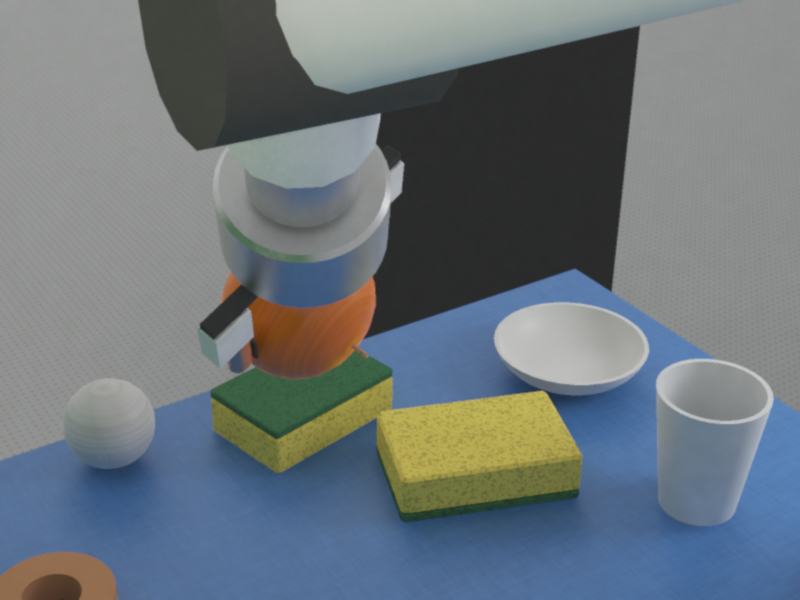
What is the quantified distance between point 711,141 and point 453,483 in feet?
9.940

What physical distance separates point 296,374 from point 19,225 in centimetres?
263.6

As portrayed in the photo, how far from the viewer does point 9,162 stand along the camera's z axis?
3486mm

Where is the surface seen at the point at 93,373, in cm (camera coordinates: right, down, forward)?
(-60.8, 14.6, 263.5)

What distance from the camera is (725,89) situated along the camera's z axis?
399.4 centimetres

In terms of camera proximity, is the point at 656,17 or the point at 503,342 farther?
the point at 503,342

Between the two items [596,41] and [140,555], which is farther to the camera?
[596,41]

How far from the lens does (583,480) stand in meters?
0.839

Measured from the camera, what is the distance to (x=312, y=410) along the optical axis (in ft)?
2.767

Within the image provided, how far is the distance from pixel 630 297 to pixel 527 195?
2.031ft

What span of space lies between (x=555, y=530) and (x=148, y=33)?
0.423 m

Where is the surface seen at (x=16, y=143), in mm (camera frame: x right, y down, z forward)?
(-1036, -423, 3592)

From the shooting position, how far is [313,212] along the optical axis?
1.876 ft

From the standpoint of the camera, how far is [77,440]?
0.814 m

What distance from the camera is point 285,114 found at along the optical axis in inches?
18.37

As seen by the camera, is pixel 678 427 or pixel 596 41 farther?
pixel 596 41

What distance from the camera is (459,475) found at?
792mm
